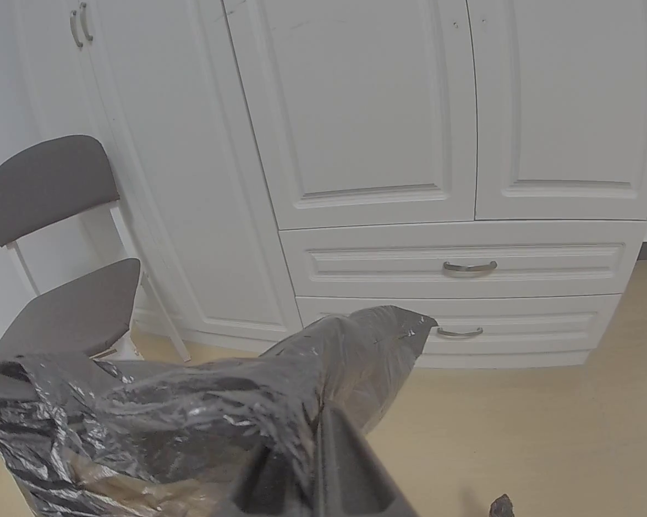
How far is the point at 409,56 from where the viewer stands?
38.3cm

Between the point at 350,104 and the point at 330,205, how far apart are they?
193 mm

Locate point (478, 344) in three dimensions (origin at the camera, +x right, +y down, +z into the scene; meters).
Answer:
(0.390, 0.212, 0.650)

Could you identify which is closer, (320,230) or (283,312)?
(320,230)

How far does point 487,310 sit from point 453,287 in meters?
0.11

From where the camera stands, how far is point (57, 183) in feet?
1.70

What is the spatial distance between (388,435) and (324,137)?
663 millimetres

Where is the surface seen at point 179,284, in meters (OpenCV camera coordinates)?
(-0.440, 0.081, 0.804)

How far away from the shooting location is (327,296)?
0.68 meters

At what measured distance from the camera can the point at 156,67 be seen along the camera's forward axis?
467mm

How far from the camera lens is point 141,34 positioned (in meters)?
0.43

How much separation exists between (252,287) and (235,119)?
41.4 cm

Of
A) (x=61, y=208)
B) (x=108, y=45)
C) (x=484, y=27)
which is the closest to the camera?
(x=484, y=27)

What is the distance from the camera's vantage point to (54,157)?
49.9 cm

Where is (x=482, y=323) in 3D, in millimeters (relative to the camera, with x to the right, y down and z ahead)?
(375, 151, 614)

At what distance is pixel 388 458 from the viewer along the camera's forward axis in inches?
21.89

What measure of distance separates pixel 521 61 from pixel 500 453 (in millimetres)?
759

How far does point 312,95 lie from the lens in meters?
0.45

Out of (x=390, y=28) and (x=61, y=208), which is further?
(x=61, y=208)

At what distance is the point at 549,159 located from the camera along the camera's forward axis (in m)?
0.41

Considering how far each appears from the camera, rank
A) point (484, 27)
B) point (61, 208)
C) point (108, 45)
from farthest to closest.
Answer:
point (61, 208)
point (108, 45)
point (484, 27)

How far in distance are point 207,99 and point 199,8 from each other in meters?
0.18

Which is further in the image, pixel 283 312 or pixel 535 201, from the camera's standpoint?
pixel 283 312
